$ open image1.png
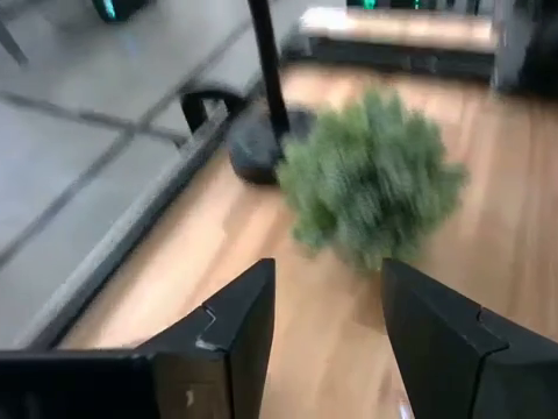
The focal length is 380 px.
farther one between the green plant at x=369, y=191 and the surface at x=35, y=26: surface at x=35, y=26
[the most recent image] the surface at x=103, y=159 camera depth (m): 2.0
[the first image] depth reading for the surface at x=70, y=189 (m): 1.9
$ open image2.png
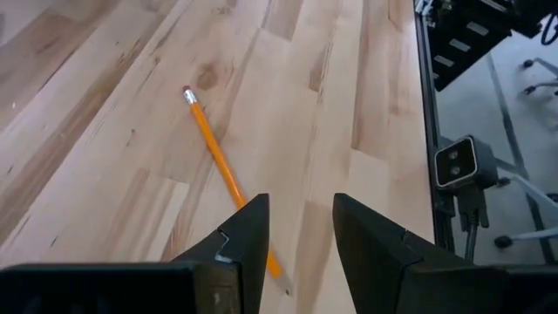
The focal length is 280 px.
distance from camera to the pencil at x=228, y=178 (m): 0.2
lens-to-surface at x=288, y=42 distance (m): 0.3
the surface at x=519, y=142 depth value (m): 1.9
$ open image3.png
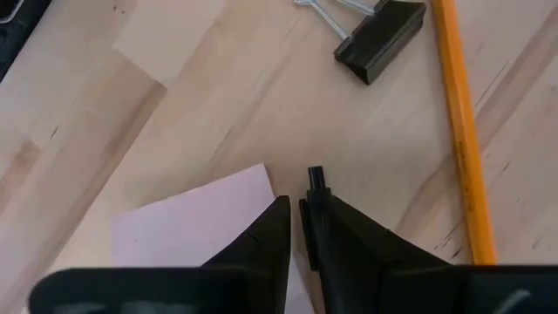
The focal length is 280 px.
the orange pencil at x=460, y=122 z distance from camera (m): 0.1
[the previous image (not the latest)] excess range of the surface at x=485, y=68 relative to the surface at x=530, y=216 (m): 0.6
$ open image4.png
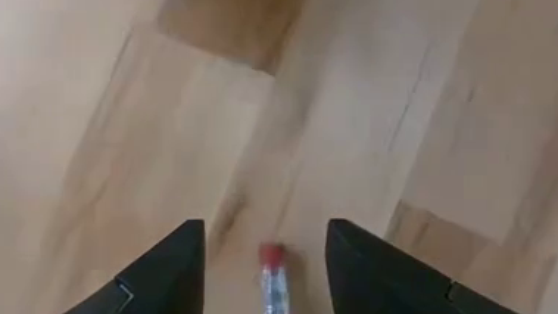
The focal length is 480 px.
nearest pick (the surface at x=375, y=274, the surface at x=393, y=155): surface at x=375, y=274
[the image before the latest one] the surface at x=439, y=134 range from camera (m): 0.1
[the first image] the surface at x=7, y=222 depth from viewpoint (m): 1.8
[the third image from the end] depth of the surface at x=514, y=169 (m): 1.7
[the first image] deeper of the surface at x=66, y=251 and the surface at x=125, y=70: surface at x=125, y=70
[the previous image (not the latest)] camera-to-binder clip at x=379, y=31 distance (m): 0.1
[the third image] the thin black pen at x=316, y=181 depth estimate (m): 0.1
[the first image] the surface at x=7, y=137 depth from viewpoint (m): 2.3
